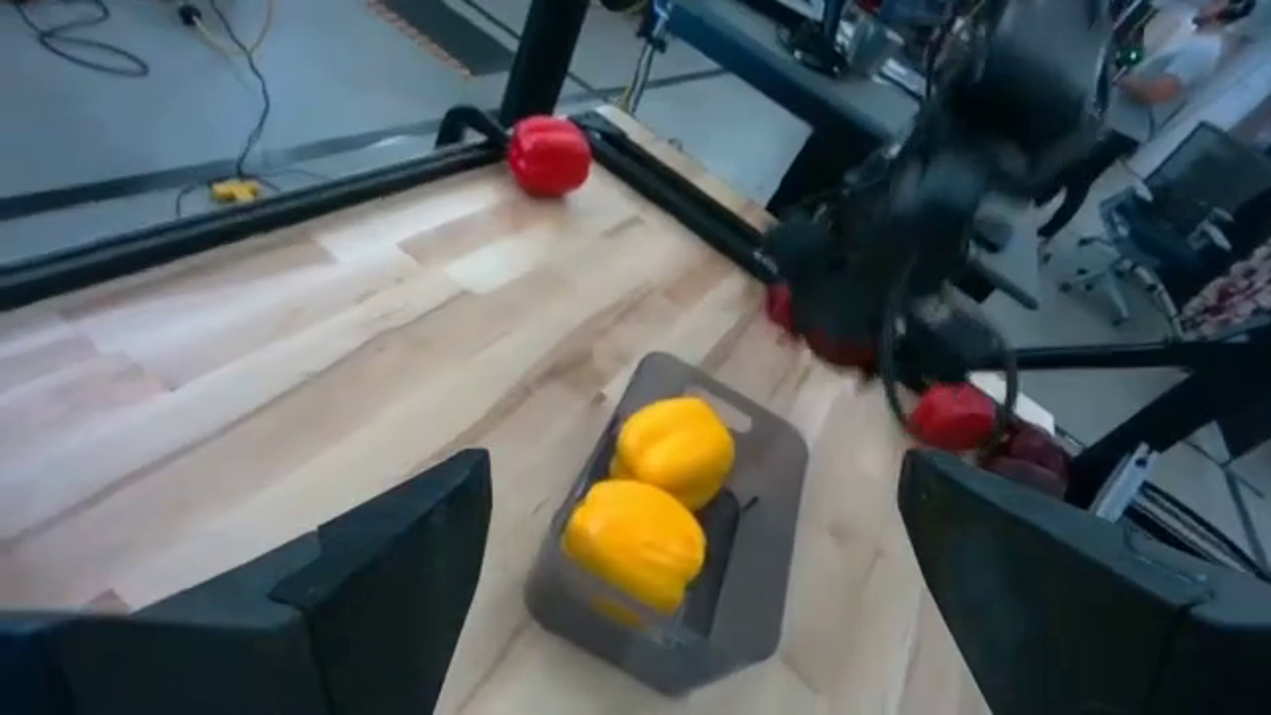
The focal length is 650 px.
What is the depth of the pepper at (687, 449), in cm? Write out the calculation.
True size ≈ 7.7 cm
Edge pixels: (624, 424), (729, 467)
Size in the image = sqrt((729 - 624)^2 + (467 - 424)^2) = 113 px
Depth = focal length * true size / size in the image = 650 * 7.7 / 113 = 44.3 cm
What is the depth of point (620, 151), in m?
0.845
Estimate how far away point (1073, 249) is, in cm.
500.0
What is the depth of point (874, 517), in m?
0.573
